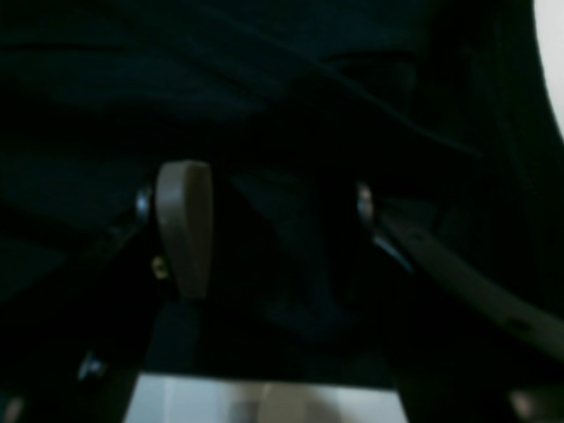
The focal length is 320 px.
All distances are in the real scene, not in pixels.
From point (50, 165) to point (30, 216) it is 0.8 inches.
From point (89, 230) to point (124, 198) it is 0.7 inches.
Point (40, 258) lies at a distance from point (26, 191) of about 1.1 inches.
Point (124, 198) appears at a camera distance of 4.9 inches.
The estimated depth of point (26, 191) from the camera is 4.8 inches.
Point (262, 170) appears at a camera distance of 5.0 inches.
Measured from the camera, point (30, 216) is 4.7 inches away.
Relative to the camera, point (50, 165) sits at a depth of 4.9 inches.
